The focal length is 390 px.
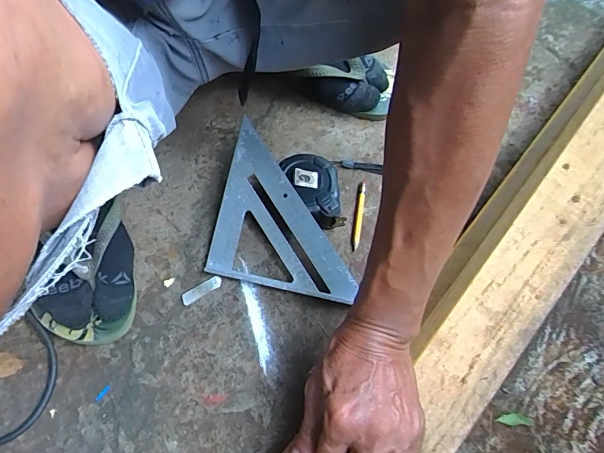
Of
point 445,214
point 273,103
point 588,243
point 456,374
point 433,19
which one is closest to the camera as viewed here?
point 433,19

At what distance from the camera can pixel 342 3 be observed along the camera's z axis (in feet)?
0.952

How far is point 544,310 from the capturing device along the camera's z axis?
0.406m

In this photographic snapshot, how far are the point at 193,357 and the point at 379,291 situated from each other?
0.670ft

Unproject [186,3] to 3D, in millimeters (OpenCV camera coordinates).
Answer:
(-89, -172, 294)

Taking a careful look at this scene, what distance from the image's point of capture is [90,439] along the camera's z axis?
341 mm

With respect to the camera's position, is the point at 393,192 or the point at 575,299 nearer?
the point at 393,192

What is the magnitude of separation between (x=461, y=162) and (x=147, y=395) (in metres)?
0.337

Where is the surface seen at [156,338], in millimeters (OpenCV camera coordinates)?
(-149, 114, 386)

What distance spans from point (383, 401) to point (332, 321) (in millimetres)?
130

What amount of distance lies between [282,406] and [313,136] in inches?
12.90

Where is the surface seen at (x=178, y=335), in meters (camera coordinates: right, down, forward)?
(-0.127, 0.111, 0.389)

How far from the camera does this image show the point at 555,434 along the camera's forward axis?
1.289 ft

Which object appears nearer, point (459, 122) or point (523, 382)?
point (459, 122)

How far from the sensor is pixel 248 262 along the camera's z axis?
43.2cm

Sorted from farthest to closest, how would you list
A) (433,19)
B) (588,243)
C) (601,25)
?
1. (601,25)
2. (588,243)
3. (433,19)

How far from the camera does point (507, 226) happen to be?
0.435 metres

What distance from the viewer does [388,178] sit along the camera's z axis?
0.911 ft

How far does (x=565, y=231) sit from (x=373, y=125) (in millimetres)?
253

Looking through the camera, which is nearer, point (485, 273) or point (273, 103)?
point (485, 273)

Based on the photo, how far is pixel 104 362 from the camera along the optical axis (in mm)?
370

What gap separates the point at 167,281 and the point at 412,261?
261 millimetres

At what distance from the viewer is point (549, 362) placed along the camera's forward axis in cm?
42.4
